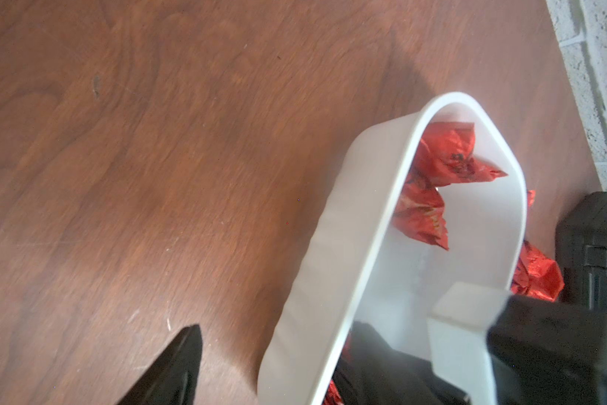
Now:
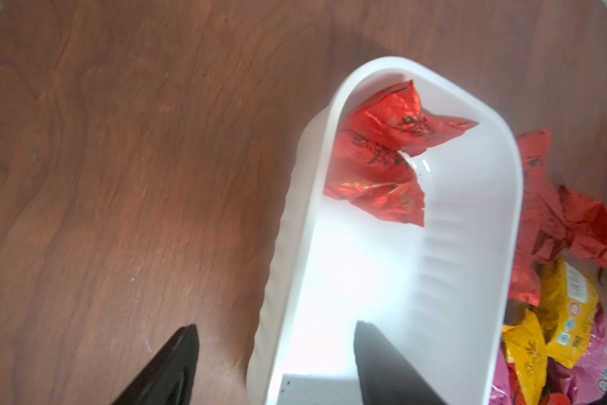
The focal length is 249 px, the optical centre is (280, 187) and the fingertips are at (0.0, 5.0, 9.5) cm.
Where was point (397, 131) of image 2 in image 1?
[441, 162]
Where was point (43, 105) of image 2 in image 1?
[116, 37]
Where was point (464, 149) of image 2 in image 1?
[483, 192]
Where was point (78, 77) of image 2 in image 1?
[159, 19]
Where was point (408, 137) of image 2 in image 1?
[446, 170]
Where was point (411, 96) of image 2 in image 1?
[469, 137]
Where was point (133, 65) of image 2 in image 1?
[216, 26]
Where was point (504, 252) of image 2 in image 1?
[504, 281]
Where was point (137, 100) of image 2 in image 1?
[212, 63]
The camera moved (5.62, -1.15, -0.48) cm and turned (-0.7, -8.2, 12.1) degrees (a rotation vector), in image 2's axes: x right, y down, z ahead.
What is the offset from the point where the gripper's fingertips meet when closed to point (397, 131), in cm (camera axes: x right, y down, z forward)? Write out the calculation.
Same point in image 1: (441, 162)
Lens distortion: small
Without the rotation = (441, 162) rotated by (0.7, 8.2, -12.1) degrees = (487, 115)
Parallax in x = 487 - 397 = 90 px
Pixels from centre = 487 - 280 = 207 px
Depth = (focal length * move right - pixels from centre * move ahead) / parallax = (249 * 5.62 - 207 * (-0.48)) / 90 = (1399.38 - (-99.36)) / 90 = 1498.74 / 90 = 16.7 cm
Right of the camera: about 7.9 cm
Down from the camera: about -3.6 cm
From the fingertips = (right, down, depth) - fingertips = (7.9, -3.6, 16.7) - (0.0, 5.0, 9.5) = (7.9, -8.6, 7.2) cm
If I closed now, would that point be between the fingertips? no
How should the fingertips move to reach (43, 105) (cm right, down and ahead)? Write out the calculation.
Same point in image 1: (116, 37)
Lens distortion: small
Without the rotation = (116, 37) rotated by (0.7, 8.2, -12.1) degrees = (137, 77)
Parallax in x = 137 - 43 = 94 px
Pixels from centre = 137 - 280 = -143 px
Depth = (focal length * move right - pixels from centre * move ahead) / parallax = (249 * 5.62 - (-143) * (-0.48)) / 94 = (1399.38 - 68.64) / 94 = 1330.74 / 94 = 14.2 cm
Right of the camera: about -13.5 cm
Down from the camera: about -4.4 cm
From the fingertips = (right, down, depth) - fingertips = (-13.5, -4.4, 14.2) - (0.0, 5.0, 9.5) = (-13.5, -9.4, 4.7) cm
If I closed now, would that point be between the fingertips? no
